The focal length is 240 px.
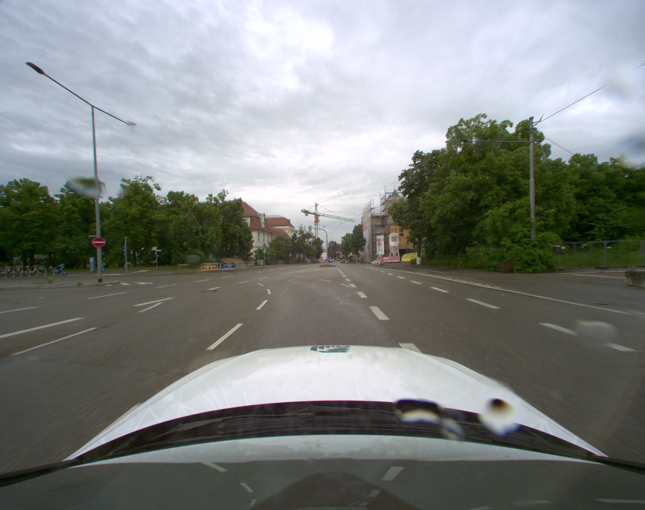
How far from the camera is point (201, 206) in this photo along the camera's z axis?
34.1 m

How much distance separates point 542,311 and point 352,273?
14380mm

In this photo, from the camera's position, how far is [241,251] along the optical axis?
151 ft

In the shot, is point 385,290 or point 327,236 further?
point 327,236

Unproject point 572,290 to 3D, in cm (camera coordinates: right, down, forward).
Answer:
(979, 144, 963)

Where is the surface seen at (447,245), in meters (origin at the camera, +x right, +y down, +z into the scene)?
(13.74, -0.90, 27.53)

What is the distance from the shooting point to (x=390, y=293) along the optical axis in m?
9.32

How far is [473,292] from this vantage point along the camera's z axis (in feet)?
30.6

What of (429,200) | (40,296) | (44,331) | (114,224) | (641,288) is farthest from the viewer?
(114,224)

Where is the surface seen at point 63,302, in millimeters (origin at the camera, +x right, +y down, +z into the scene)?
(-9858, 1811, 9010)

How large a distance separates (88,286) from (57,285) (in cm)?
153

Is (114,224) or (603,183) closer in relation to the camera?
(114,224)

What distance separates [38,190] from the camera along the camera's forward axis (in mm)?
40468

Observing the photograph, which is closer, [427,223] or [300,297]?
[300,297]

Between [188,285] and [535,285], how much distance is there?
17.7m

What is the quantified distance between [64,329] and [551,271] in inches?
938

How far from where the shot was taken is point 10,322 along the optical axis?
20.3ft

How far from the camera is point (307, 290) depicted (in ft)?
34.7

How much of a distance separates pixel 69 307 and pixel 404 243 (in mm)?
57065

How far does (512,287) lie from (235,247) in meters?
40.3

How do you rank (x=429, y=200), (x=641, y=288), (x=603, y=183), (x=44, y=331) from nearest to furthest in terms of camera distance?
(x=44, y=331), (x=641, y=288), (x=429, y=200), (x=603, y=183)

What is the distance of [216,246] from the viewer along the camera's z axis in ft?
115

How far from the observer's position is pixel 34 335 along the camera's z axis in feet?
16.6
